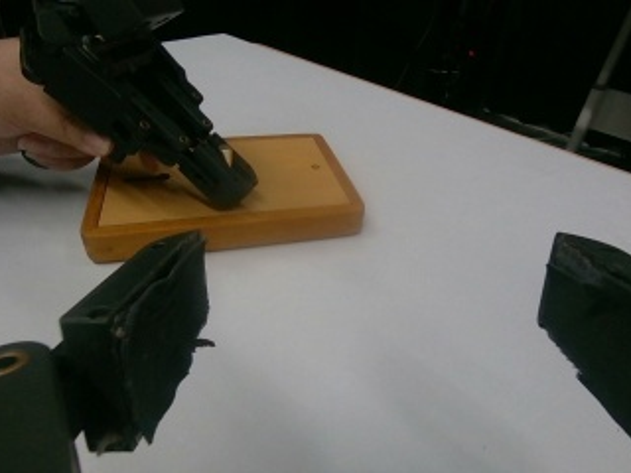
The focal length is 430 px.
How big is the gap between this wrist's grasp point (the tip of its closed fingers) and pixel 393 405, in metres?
0.11

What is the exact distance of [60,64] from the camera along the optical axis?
0.21 metres

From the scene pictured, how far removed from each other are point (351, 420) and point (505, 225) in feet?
0.65

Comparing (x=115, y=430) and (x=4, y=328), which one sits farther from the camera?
(x=4, y=328)

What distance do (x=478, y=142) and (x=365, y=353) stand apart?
0.985ft

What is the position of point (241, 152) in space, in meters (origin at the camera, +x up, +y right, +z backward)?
(0.065, -0.056, -0.333)

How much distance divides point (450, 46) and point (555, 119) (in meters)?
0.53

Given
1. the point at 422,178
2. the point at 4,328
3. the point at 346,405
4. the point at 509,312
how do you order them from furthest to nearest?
1. the point at 422,178
2. the point at 509,312
3. the point at 4,328
4. the point at 346,405

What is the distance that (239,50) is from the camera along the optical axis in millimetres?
634

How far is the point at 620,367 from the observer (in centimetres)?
7.0

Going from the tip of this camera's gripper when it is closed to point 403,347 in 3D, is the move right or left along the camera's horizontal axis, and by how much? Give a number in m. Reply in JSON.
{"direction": "right", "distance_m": 0.032}

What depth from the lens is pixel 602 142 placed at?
1.70 m

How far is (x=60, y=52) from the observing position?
212 mm

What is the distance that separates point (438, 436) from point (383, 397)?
0.03m

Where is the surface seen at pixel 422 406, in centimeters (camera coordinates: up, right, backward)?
(-7.7, 4.9, -19.2)

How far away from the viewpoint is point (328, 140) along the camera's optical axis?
0.41m

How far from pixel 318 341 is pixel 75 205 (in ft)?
0.66

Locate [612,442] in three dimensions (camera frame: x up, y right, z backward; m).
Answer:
(-0.091, 0.131, -0.182)

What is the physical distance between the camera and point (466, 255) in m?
0.28

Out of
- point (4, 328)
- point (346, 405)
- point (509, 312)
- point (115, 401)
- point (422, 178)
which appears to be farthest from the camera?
point (422, 178)

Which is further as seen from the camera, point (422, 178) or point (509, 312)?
point (422, 178)

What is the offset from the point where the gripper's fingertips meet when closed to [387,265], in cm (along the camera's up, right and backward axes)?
(-1.2, 3.3, -15.7)

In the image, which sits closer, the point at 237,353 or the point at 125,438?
the point at 125,438

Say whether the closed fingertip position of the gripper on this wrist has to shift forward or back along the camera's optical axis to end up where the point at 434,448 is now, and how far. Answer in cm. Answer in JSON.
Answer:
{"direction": "forward", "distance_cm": 6.5}

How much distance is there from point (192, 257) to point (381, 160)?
1.036ft

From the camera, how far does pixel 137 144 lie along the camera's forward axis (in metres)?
0.23

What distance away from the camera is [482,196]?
34.4cm
